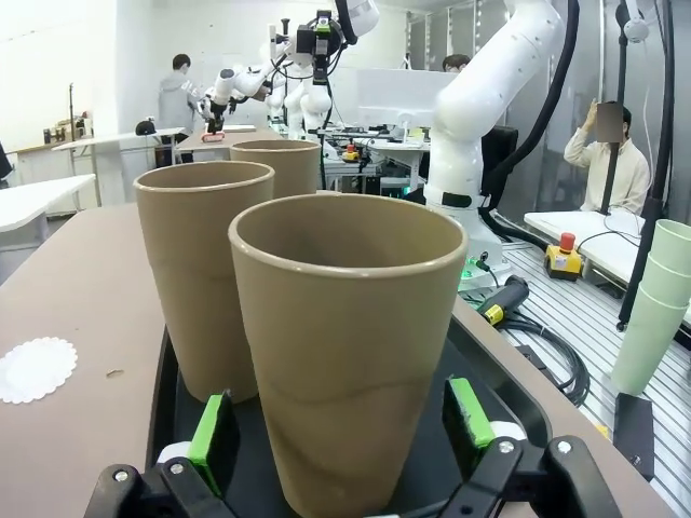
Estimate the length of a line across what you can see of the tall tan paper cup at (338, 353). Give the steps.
Physical span ≈ 6.9 cm
Edges: (255, 368), (443, 336)
Apparent span = √((443 - 255)² + (368 - 336)²) = 191 px
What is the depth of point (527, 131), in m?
3.255
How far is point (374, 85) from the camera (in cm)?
219.1
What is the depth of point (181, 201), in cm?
18.7
